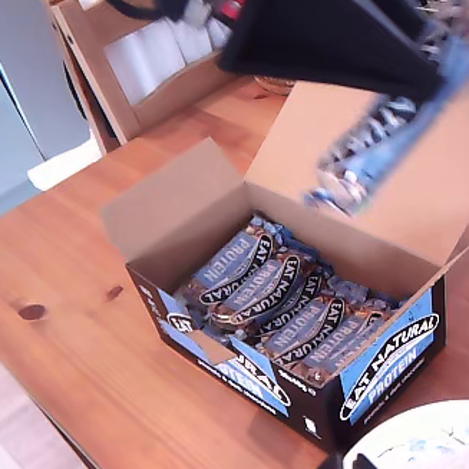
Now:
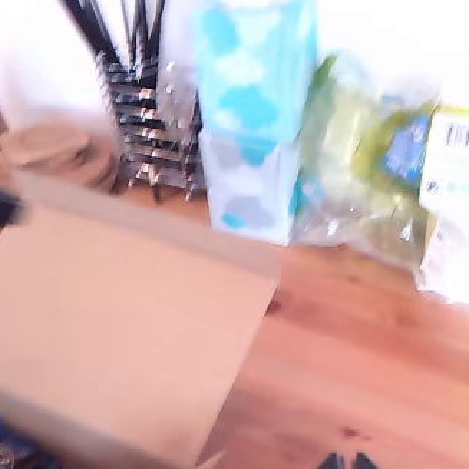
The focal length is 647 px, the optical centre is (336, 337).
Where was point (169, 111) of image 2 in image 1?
out of view
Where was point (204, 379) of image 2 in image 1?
[460, 193]
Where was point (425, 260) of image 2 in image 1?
out of view
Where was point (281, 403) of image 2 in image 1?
out of view
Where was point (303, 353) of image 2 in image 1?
out of view
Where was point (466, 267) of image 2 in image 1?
out of view
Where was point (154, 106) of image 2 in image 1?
out of view
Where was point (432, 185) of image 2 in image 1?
out of view
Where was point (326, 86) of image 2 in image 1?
out of view
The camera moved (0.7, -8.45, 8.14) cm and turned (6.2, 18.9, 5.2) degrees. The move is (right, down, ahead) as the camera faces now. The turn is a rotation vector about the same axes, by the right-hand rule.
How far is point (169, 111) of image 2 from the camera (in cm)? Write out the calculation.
In image 1: out of view, so can't triangulate
Depth ~ 82.4 cm
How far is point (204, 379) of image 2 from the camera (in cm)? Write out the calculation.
In image 1: (460, 193)
Lens distortion: small
Corrected for the turn = (460, 193) rotated by (-6.2, -18.9, -5.2) degrees = (234, 265)
Parallax in y = 265 - 379 = -114 px
Pixels from centre = 265 - 337 = -72 px
Depth = (focal length * move down - pixels from centre * move ahead) / parallax = (647 * (-8.45) - (-72) * 8.14) / (-114) = (-5467.15 - (-586.08)) / (-114) = -4881.07 / (-114) = 42.8 cm
